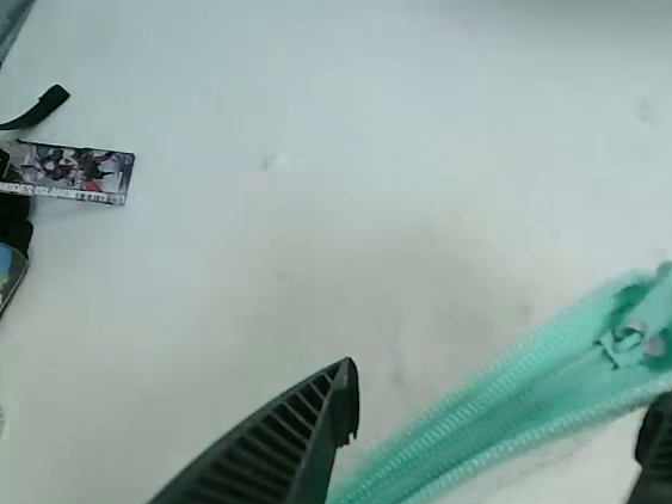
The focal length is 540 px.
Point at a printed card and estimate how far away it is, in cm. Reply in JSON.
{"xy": [66, 173], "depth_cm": 46.3}
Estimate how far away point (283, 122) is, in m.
0.44
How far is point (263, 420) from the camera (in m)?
0.11
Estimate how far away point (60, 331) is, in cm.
42.7
